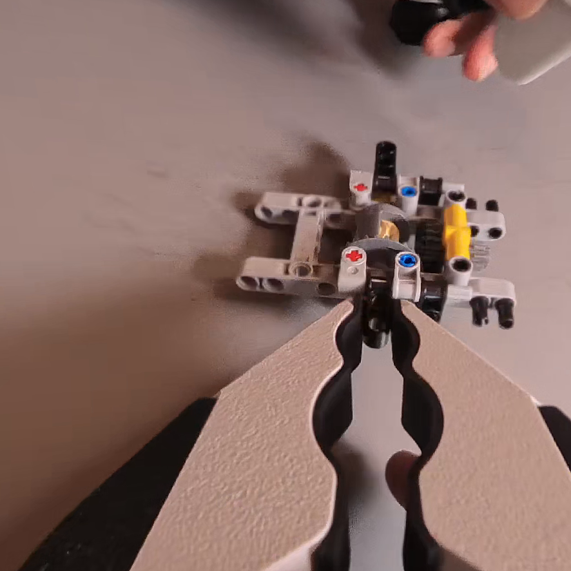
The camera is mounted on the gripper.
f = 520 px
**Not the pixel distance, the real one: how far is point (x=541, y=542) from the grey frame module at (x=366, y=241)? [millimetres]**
106

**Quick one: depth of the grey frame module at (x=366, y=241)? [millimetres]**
155

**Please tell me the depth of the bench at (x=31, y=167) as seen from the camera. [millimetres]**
197

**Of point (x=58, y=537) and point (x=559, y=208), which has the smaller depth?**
point (x=58, y=537)

